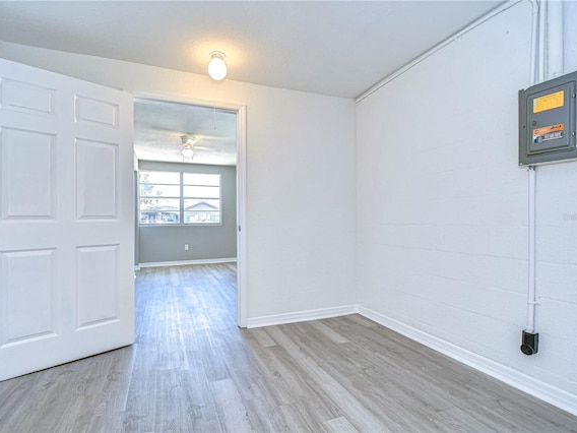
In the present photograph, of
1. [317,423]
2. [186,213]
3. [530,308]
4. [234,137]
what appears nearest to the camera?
[317,423]

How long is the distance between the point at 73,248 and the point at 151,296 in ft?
6.87

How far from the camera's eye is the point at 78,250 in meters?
2.04

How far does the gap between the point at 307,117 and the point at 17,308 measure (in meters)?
2.87

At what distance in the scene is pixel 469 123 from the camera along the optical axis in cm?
211

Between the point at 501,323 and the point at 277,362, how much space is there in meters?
1.50

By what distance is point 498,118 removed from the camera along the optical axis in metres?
1.94

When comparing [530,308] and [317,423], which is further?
[530,308]

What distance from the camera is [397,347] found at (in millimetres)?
2379

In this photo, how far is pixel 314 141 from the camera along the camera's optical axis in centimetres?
309

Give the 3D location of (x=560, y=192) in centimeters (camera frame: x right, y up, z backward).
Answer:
(148, 13, -165)

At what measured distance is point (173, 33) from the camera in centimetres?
202

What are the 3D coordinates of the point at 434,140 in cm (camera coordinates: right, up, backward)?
(116, 61, -237)

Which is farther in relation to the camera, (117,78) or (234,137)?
(234,137)

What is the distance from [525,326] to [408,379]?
0.75 m

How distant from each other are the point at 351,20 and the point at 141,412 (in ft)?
8.87

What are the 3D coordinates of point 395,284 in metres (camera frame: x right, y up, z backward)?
(1.00, -0.64, -2.76)

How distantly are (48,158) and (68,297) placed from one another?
3.25ft

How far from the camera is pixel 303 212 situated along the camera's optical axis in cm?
304

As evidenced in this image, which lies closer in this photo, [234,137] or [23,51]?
[23,51]

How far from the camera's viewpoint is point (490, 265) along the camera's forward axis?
1.98 metres

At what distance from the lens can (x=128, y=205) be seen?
7.50 feet

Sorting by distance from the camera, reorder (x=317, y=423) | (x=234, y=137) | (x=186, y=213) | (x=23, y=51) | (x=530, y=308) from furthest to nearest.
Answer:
(x=186, y=213) → (x=234, y=137) → (x=23, y=51) → (x=530, y=308) → (x=317, y=423)
